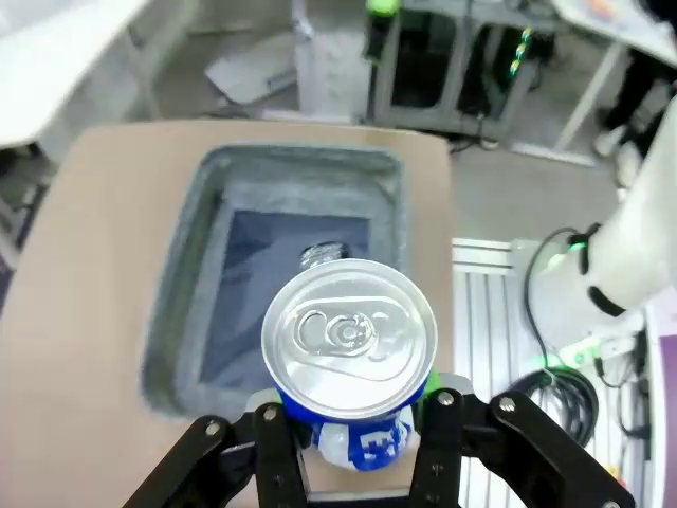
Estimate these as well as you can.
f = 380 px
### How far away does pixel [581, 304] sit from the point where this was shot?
40.8 centimetres

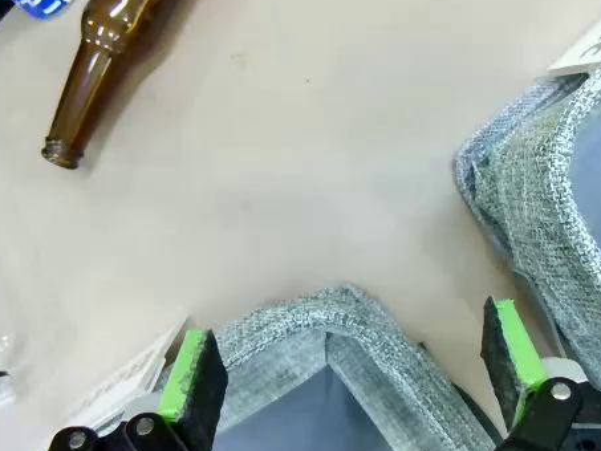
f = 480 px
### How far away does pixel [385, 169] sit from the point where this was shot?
24.9 centimetres

